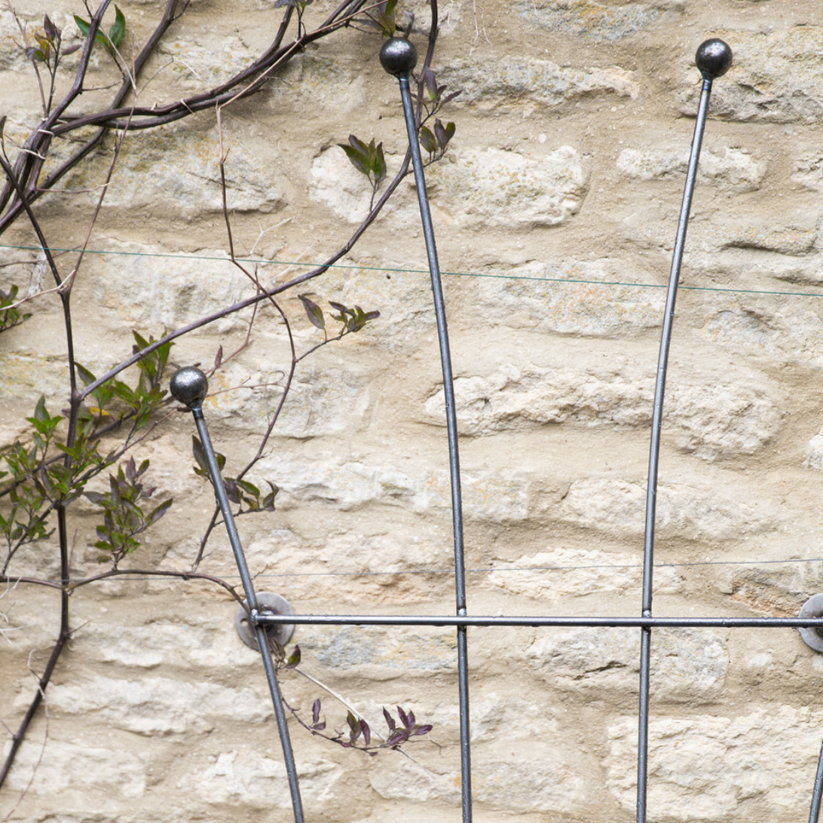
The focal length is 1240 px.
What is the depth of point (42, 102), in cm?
106.0
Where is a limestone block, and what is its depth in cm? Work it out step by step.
Pixel: (616, 403)
Edges: (431, 396), (779, 416)
Span in the image = √((779 − 431)² + (416 − 396)²) = 349 px
Actual span ≈ 30.2 cm
Depth = focal length × actual span ÷ span in the image = 1240 × 30.2 ÷ 349 = 107.3 cm
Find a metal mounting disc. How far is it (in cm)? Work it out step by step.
Pixel: (263, 608)
Edges: (239, 633), (292, 612)
Span in the image = √((292 − 239)² + (633 − 612)²) = 57 px
Actual span ≈ 5.0 cm
Depth = focal length × actual span ÷ span in the image = 1240 × 5.0 ÷ 57 = 108.8 cm
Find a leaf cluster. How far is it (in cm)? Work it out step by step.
Pixel: (365, 731)
Edges: (298, 719), (429, 731)
Span in the image = √((429 − 298)² + (731 − 719)²) = 132 px
Actual span ≈ 11.0 cm
Depth = focal length × actual span ÷ span in the image = 1240 × 11.0 ÷ 132 = 103.3 cm
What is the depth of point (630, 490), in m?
1.074
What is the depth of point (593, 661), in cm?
107.5
